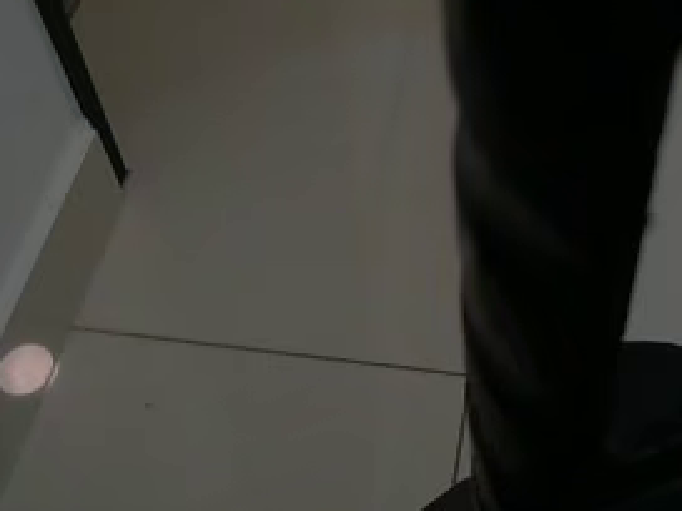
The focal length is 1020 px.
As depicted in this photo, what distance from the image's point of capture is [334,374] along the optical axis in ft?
2.732

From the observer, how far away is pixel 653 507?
0.065m

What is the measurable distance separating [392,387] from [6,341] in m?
0.300

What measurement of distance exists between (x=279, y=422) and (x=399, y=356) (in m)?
0.111

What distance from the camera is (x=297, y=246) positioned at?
2.952 ft

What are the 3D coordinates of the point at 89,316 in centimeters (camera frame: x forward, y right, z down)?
(88.5, -20.8, 5.2)

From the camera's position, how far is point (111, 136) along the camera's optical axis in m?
0.926

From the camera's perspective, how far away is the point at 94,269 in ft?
2.992

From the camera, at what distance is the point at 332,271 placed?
2.900ft

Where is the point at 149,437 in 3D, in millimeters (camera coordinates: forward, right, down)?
(820, -149, 144)

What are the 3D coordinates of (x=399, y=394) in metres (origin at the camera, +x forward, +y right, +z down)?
(0.817, 0.049, 0.113)

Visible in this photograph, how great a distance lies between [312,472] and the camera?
791 mm

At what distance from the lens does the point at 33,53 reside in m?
0.811

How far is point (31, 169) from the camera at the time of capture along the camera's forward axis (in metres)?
0.827
